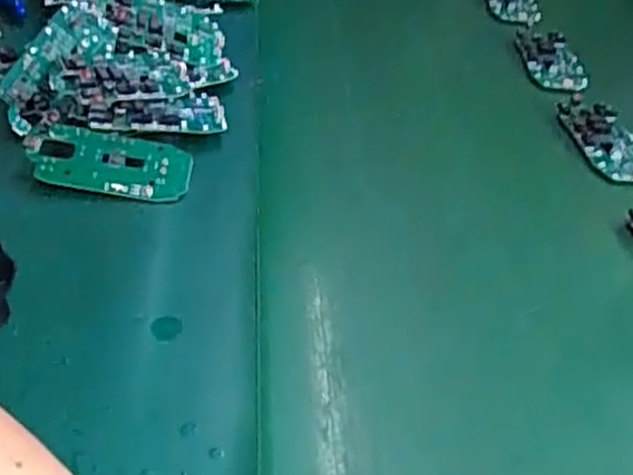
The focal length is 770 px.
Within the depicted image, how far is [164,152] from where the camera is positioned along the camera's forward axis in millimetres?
462

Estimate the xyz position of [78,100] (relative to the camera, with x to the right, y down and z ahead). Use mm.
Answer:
(-149, -86, 470)

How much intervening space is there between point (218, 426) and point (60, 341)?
0.086m

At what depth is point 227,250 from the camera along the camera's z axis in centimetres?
42.6

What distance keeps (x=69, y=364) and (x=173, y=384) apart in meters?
0.048

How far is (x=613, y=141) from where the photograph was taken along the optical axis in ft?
1.851

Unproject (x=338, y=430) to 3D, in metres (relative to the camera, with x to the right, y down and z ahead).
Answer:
(0.009, 0.086, 0.347)

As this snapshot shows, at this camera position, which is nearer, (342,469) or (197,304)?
(342,469)

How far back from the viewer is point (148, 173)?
0.451 m

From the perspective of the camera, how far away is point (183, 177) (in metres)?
0.457

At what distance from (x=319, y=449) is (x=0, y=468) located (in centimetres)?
17.6

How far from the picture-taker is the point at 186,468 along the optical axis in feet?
1.033

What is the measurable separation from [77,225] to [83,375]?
109 mm

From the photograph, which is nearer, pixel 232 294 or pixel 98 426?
pixel 98 426

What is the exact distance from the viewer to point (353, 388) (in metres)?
0.374

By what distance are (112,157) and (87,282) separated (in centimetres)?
9.5

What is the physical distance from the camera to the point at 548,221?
51.4 centimetres

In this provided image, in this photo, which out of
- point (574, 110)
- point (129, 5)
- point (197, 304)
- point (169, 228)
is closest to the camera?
point (197, 304)

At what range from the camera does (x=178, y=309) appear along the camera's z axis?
382 mm

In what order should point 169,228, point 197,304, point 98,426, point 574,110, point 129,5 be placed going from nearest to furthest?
point 98,426 < point 197,304 < point 169,228 < point 129,5 < point 574,110

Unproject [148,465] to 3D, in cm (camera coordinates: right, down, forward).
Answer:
(-6.9, 9.3, 31.1)

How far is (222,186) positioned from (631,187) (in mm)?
268

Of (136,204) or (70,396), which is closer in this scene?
(70,396)
